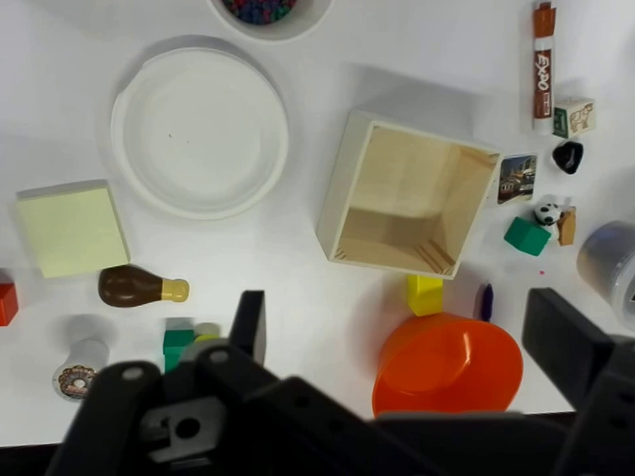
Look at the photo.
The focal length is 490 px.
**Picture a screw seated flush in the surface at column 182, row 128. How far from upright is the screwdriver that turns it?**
1 degree.

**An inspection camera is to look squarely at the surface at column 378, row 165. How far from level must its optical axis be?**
85 degrees.

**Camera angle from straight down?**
27 degrees.

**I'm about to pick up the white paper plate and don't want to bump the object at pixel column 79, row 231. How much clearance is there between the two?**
21 mm.

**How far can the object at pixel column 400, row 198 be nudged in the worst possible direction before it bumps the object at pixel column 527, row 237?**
82 mm.

